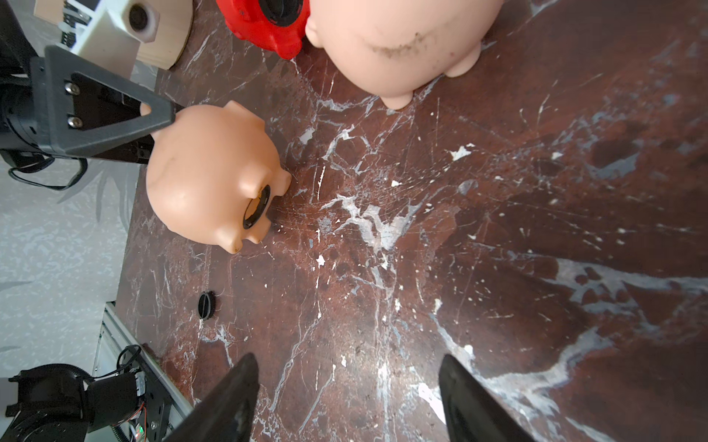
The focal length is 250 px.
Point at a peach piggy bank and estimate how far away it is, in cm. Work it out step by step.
Location: (215, 178)
Endpoints: (184, 236), (245, 108)
Apparent size = sqrt((245 - 184)^2 + (236 - 108)^2) = 142 px
Actual size: about 11.0 cm
Depth = focal length * actual size / apparent size = 250 * 11.0 / 142 = 19.4 cm
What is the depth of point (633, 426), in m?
0.115
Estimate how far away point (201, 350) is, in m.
0.335
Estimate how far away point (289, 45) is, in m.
0.253
